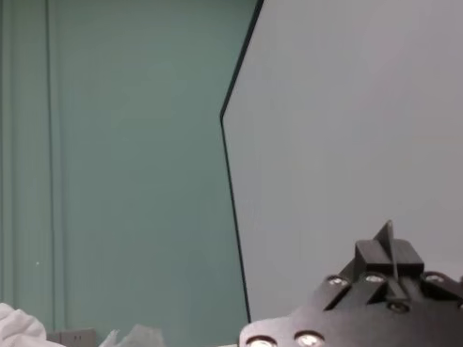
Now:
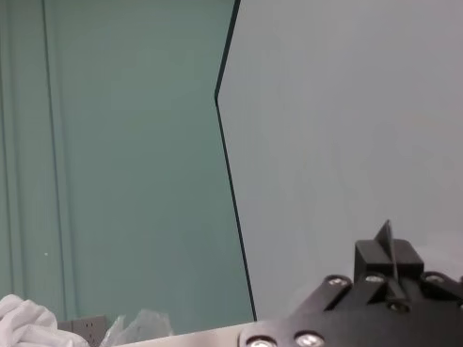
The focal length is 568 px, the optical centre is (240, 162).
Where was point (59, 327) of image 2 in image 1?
[48, 338]
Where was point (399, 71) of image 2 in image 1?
[427, 110]
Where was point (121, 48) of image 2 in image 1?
[123, 61]
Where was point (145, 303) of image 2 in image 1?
[134, 317]
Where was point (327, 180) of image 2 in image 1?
[342, 207]
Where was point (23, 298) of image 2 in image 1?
[14, 307]
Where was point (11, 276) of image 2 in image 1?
[1, 284]
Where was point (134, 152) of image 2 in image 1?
[130, 165]
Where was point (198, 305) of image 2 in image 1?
[187, 321]
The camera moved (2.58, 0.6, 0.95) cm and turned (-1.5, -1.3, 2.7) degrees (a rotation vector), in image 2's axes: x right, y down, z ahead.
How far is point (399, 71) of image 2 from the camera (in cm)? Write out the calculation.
Match in image 1: (427, 110)
Lens distortion: small
Corrected for the turn = (427, 110) rotated by (1.5, 1.3, -2.7) degrees = (439, 85)
Shift in x = 439 - 399 = 40 px
Pixels from centre = 439 - 240 = 199 px
Depth = (focal length × move right - pixels from centre × move ahead) / shift = (568 × 2.58 - 199 × 0.95) / 40 = (1465.44 - 189.05) / 40 = 1276.39 / 40 = 31.9 cm
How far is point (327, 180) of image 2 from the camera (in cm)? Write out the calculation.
Match in image 1: (342, 207)
Lens distortion: small
Corrected for the turn = (342, 207) rotated by (1.5, 1.3, -2.7) degrees = (357, 187)
Shift in x = 357 - 327 = 30 px
Pixels from centre = 357 - 240 = 117 px
Depth = (focal length × move right - pixels from centre × move ahead) / shift = (568 × 2.58 - 117 × 0.95) / 30 = (1465.44 - 111.15) / 30 = 1354.29 / 30 = 45.1 cm
